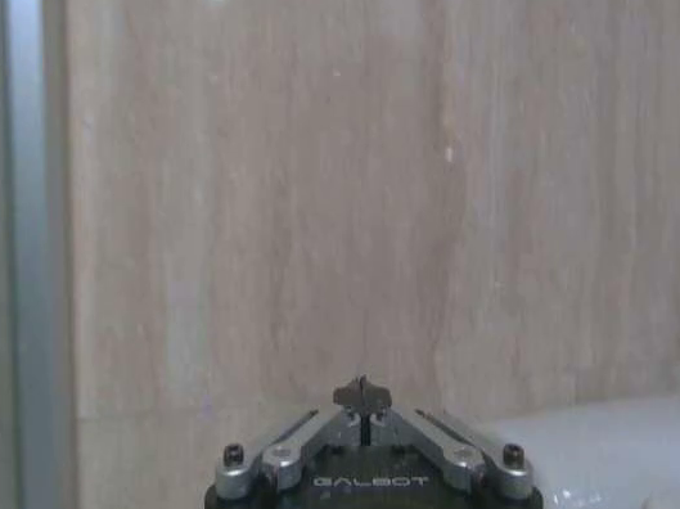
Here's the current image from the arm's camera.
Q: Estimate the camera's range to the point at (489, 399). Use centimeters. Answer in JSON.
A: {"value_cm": 49.7}
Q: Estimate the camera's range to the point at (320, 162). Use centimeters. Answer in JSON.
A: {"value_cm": 43.3}
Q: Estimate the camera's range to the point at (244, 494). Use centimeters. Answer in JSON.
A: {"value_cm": 11.0}
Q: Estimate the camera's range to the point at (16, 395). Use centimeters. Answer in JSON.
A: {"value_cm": 32.3}
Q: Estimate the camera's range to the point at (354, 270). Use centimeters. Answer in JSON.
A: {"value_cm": 44.0}
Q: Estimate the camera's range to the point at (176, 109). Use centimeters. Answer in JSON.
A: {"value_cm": 39.4}
